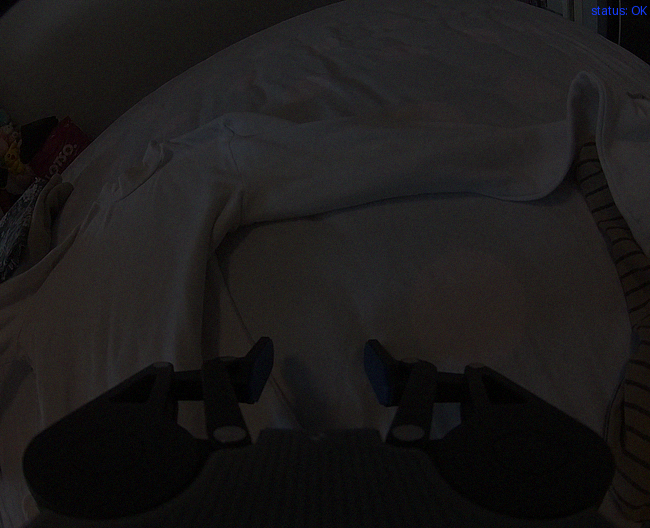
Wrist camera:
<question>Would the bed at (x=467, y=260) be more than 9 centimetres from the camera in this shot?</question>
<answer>Yes.</answer>
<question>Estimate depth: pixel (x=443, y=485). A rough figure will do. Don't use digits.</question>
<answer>Four centimetres.</answer>
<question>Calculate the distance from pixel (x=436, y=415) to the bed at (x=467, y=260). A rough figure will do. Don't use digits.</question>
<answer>Ten centimetres.</answer>
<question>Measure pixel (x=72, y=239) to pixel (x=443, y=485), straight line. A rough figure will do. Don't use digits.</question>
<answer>Fifty-six centimetres.</answer>
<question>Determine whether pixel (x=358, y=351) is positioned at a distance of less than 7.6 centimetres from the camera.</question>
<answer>No.</answer>
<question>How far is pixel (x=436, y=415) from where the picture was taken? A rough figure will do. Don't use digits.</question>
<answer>Twelve centimetres.</answer>
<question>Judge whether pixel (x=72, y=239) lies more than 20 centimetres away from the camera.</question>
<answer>Yes.</answer>
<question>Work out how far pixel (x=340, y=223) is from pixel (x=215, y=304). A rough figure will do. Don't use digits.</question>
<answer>Eleven centimetres.</answer>
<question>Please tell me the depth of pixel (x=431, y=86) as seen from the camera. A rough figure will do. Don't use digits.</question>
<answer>Twenty-seven centimetres.</answer>
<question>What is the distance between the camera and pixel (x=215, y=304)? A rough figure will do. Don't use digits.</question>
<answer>Twenty-one centimetres.</answer>
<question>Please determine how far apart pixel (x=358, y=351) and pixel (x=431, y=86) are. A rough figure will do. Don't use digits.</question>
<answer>Twenty-nine centimetres.</answer>
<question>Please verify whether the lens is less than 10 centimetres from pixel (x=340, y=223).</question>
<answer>No.</answer>
